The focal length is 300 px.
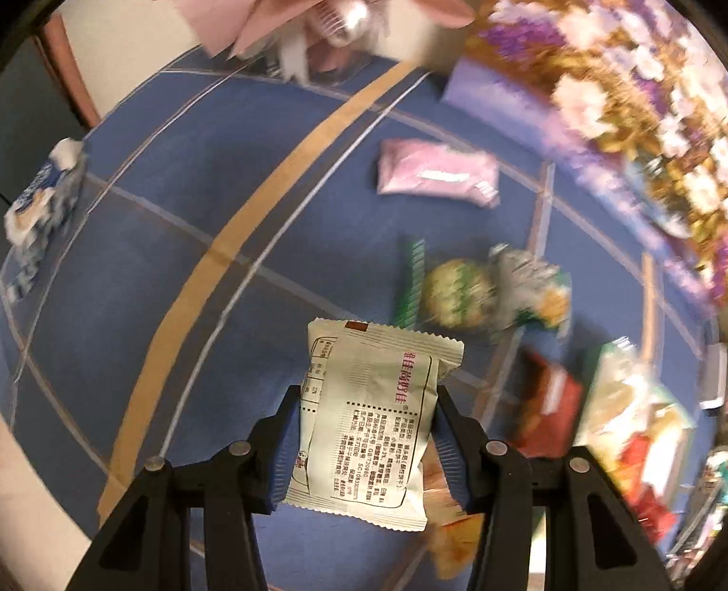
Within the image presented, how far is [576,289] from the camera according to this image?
22.9 cm

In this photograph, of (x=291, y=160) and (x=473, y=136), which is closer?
(x=291, y=160)

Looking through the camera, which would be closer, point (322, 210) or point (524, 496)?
point (524, 496)

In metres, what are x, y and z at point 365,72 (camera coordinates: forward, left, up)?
(0.310, -0.002, 0.299)

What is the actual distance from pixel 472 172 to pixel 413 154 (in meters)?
0.050

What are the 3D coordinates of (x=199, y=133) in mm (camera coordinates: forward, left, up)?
(248, 177, 181)

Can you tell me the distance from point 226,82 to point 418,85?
0.256 meters

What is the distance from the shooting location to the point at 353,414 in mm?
98

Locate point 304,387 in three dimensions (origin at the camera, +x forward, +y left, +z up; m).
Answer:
(0.104, 0.022, -0.034)

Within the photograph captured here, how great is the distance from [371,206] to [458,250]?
3.07 inches

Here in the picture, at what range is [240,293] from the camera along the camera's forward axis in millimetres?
195

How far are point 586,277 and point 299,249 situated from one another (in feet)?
0.895

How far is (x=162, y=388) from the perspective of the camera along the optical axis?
16.6 centimetres

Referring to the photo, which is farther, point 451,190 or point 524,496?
point 451,190

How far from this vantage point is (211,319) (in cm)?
18.7

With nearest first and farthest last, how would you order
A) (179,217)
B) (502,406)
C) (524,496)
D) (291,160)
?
(524,496) → (502,406) → (179,217) → (291,160)

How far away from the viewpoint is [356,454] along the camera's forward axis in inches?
3.63

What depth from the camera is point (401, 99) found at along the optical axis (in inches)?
11.48

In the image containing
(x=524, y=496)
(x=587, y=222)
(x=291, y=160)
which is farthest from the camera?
(x=587, y=222)

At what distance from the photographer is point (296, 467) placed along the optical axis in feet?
0.313

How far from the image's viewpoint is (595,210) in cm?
27.4

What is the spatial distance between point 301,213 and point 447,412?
7.24 inches

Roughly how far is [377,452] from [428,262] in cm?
15.6
